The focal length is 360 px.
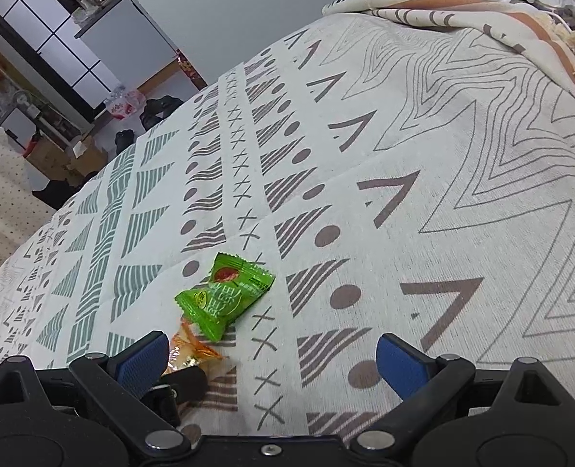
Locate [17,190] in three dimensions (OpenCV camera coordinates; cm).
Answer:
(-81.5, -14.0, 86.2)

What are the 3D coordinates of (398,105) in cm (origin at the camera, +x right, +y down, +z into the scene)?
(8.5, -9.8, 25.4)

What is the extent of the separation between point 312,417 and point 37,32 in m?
3.59

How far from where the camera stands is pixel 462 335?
0.493 feet

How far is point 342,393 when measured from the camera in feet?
0.55

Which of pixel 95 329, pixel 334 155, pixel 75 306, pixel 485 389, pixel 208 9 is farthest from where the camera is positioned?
pixel 208 9

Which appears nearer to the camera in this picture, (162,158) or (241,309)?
(241,309)

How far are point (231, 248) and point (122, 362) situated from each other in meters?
0.19

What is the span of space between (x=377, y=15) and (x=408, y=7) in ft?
0.22

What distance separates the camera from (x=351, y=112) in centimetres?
28.9

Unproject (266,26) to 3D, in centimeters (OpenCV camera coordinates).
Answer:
(-7.6, -84.3, 129.4)

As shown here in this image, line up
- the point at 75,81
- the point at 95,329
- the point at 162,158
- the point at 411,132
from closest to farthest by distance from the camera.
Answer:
1. the point at 411,132
2. the point at 95,329
3. the point at 162,158
4. the point at 75,81

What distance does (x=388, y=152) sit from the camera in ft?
0.79

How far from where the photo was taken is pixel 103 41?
6.963 ft

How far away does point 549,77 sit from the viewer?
16.2 centimetres

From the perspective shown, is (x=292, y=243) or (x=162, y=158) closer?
(x=292, y=243)

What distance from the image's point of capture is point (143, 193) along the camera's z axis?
1.411 ft

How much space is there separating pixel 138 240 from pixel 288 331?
23.3 cm

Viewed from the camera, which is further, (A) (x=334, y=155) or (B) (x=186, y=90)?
(B) (x=186, y=90)

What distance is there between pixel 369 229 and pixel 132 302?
0.739 ft

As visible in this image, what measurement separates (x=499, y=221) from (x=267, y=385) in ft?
0.51

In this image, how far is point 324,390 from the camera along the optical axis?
0.565 feet

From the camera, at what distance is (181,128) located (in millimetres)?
480
